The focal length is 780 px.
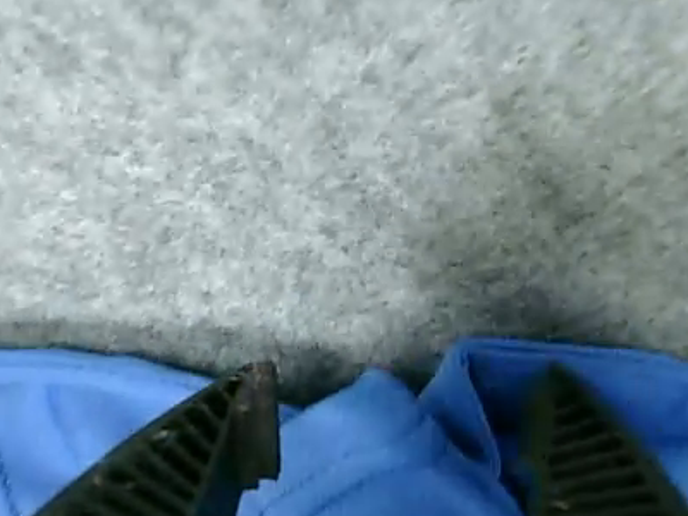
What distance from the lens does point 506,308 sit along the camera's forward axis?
147 mm

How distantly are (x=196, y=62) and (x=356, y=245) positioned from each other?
0.139 ft

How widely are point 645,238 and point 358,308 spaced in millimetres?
52

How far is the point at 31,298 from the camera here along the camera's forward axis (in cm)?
15.2

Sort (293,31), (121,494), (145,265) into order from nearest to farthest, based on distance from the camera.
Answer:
1. (121,494)
2. (293,31)
3. (145,265)

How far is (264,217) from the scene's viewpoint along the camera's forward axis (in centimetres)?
14.0

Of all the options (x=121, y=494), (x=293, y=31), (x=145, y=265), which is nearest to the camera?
(x=121, y=494)

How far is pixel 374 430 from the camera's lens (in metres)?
0.132

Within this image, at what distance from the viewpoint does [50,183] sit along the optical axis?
13.8cm

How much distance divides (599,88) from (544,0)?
1.7cm

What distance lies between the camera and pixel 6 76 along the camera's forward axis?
0.127 metres

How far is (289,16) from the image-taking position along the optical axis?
12.0 cm

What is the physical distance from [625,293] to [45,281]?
10.9 centimetres

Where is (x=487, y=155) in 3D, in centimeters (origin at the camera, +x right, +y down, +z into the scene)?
(2.4, -1.7, 13.1)

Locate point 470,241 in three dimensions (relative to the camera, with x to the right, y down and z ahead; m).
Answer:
(0.022, -0.003, 0.140)

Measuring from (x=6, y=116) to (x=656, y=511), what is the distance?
0.115 m

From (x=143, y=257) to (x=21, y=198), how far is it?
0.024 m

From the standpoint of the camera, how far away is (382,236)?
141 millimetres

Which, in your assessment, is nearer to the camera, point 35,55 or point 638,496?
point 638,496

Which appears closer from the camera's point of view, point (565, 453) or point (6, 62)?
point (565, 453)

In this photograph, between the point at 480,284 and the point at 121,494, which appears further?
the point at 480,284

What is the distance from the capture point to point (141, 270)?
147mm

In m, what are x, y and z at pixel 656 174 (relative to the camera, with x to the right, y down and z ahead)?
(0.051, -0.014, 0.132)
